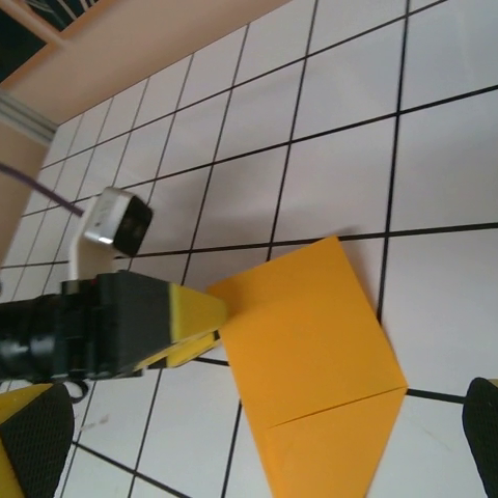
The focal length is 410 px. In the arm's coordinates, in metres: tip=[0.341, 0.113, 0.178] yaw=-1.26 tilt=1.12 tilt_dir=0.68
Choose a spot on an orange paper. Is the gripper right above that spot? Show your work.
Orange paper: pixel (323, 386)
Going straight down, the gripper lands at: (461, 450)
Error right in the image ≈ -0.067 m
Error up in the image ≈ 0.039 m
Image right, in the arm's axes = (cos(yaw), sin(yaw)) = (cos(-1.26), sin(-1.26)) = (0.306, -0.952)
Image up, in the arm's axes = (-sin(yaw), cos(yaw)) = (0.952, 0.306)
Move = error right × image right + error up × image up = -0.067 × (0.306, -0.952) + 0.039 × (0.952, 0.306) = (0.017, 0.076) m
Goal = tip + move = (0.341, 0.113) + (0.017, 0.076) = (0.358, 0.189) m
Distance to move = √(0.017² + 0.076²) = 0.078 m
Lined up (within 0.02 m)? 0.078 ≥ 0.02, so no
